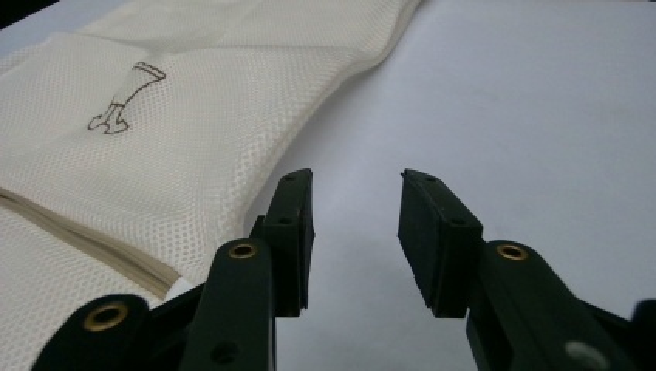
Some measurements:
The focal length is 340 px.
**Question:** Is the point at (x=180, y=132) less than 10 centimeters from the camera? Answer yes or no.
**Answer:** no

**Question:** Is the point at (x=495, y=331) less than 4.2 centimeters from the camera? Answer yes or no.
**Answer:** no

**Question:** Is the point at (x=104, y=96) less than 50 centimeters from the camera? Answer yes or no.
**Answer:** yes

**Question:** Is the point at (x=277, y=263) less than 19 centimeters from the camera? Answer yes or no.
**Answer:** yes

**Question:** Is the point at (x=624, y=190) less than 7 centimeters from the camera? Answer yes or no.
**Answer:** no

**Question:** Is the point at (x=381, y=147) less than 16 centimeters from the camera? Answer yes or no.
**Answer:** no

**Question:** Find the distance between the point at (x=218, y=16) and the camera. In centimeters, please. Number only.
**Answer:** 39.4

**Question:** Estimate how far the point at (x=624, y=190) lies from the point at (x=180, y=132) in the physical scene. In centimeters, please. Number only.
**Answer:** 28.5

